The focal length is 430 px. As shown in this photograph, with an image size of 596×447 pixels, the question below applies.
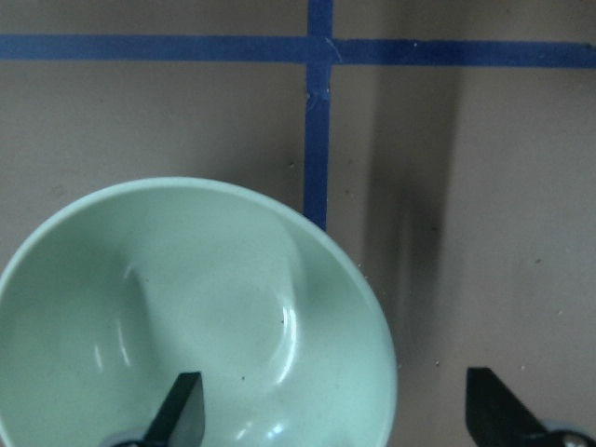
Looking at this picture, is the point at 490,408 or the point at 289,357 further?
the point at 289,357

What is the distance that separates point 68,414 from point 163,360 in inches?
1.64

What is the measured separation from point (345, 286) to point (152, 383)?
0.352 feet

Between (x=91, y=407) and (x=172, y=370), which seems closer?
(x=91, y=407)

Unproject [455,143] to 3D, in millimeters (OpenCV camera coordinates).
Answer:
(62, -31, 175)

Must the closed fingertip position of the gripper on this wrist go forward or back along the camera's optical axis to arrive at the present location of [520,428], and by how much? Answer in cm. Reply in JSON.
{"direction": "back", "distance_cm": 4.9}

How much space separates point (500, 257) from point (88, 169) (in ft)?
0.589

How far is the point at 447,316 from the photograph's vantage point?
188 millimetres

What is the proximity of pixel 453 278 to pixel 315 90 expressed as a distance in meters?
0.098

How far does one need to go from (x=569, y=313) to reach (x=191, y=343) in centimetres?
16.6

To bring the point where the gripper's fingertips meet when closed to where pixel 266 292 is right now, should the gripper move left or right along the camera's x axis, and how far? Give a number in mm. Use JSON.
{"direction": "left", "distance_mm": 27}

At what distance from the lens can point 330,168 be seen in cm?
17.9

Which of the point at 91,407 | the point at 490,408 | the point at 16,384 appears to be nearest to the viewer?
the point at 490,408

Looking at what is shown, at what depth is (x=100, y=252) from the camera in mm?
163

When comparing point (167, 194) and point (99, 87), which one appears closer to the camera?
point (167, 194)

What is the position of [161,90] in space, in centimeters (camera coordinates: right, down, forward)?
(-5.8, -5.3, 17.6)

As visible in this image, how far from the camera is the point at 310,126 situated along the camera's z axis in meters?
0.176

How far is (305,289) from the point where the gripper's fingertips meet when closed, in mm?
38

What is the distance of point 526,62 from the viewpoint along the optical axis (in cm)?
16.9

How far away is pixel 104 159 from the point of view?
18.2 centimetres

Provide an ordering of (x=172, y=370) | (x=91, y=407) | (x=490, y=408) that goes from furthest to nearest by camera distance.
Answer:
1. (x=172, y=370)
2. (x=91, y=407)
3. (x=490, y=408)

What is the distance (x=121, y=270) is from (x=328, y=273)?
0.292 ft

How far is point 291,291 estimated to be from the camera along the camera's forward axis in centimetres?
18.4

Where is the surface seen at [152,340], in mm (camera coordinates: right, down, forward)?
(-67, 53, 192)

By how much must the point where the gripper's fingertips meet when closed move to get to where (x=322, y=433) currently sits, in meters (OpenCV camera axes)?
(-0.003, 0.024, 0.011)

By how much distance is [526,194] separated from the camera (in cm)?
17.7

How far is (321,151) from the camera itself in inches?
7.00
